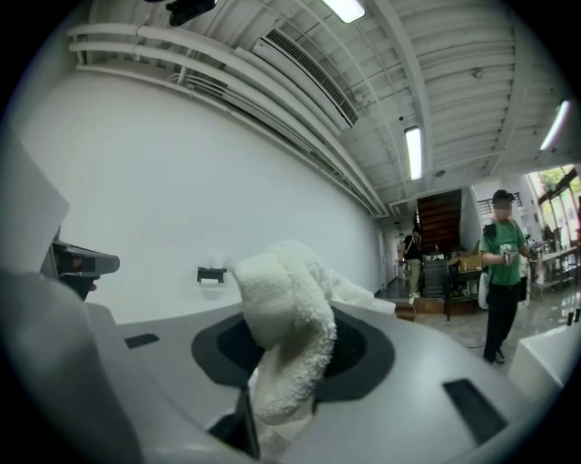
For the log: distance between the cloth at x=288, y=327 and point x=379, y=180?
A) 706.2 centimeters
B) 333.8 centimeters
B)
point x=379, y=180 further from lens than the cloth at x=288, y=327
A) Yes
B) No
A)
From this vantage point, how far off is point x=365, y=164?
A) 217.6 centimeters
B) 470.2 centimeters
A)
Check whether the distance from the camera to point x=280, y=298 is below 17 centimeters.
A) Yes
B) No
A)
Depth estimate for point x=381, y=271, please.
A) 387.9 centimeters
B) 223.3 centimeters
A)
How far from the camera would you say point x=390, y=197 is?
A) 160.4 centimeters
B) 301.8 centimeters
B)
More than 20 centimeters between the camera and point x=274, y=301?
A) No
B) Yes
A)
